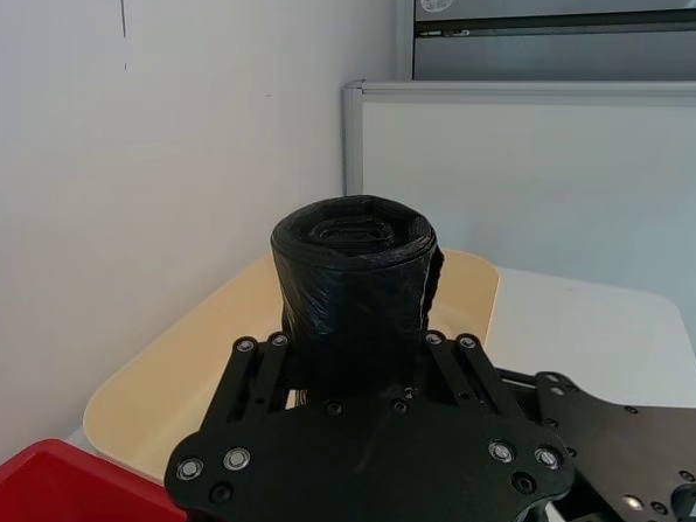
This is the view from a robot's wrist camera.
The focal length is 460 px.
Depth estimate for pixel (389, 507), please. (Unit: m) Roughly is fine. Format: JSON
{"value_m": 0.09}
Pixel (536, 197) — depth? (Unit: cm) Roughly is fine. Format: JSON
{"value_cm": 72}
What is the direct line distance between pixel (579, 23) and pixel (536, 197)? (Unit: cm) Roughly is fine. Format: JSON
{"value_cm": 35}
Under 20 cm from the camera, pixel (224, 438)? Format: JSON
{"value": true}
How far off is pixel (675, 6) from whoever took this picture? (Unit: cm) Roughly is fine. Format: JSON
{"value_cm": 75}
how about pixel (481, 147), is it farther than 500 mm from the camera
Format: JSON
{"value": true}
